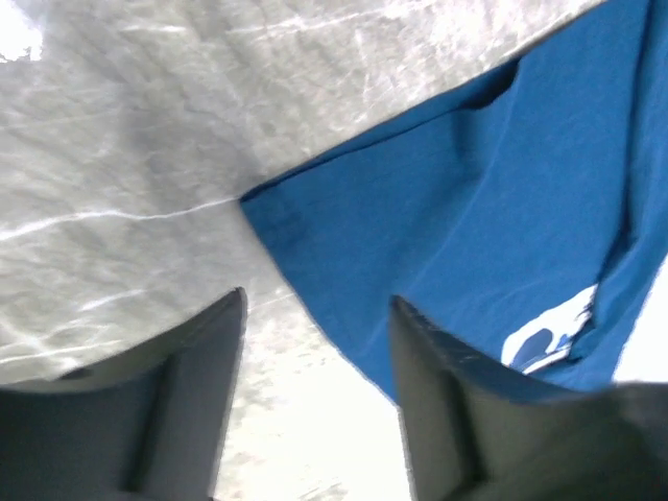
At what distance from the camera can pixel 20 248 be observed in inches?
6.08

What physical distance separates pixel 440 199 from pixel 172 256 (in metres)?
0.144

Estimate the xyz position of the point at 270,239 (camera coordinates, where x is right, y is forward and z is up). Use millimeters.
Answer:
(-30, 198, 7)

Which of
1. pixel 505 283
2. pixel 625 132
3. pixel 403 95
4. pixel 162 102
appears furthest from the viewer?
pixel 505 283

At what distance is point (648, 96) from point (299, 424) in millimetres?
322

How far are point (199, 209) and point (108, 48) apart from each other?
0.067 metres

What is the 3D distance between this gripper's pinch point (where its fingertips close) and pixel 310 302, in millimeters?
88

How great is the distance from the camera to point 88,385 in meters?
0.064

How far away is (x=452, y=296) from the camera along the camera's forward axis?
29.5 centimetres

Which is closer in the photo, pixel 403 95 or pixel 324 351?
pixel 403 95

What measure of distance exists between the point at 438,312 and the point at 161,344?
23.9 cm

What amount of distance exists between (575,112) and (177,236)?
0.741 ft

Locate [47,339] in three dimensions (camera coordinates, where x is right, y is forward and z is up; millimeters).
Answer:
(-129, 182, -39)

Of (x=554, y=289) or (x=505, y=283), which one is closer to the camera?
(x=505, y=283)

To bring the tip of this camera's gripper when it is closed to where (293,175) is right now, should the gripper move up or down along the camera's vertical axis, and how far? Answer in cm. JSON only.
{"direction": "up", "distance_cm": 5.2}

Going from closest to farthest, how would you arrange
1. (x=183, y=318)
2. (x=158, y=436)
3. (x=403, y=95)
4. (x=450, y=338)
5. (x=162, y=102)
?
(x=158, y=436) → (x=450, y=338) → (x=162, y=102) → (x=403, y=95) → (x=183, y=318)

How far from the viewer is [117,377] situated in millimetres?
72

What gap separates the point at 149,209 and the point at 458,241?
181mm

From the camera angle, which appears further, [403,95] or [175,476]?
[403,95]

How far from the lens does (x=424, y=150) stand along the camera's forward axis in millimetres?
204

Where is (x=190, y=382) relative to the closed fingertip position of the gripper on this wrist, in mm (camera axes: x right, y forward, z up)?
(-26, -57, -12)

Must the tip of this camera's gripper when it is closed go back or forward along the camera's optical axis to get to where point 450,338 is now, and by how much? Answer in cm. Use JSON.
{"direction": "back", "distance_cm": 4.8}

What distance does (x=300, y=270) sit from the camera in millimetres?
218

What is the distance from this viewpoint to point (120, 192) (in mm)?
157

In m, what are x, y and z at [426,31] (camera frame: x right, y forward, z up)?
(0.039, 0.169, 0.093)

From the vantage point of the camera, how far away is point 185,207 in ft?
0.564

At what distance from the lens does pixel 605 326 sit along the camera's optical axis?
435 millimetres
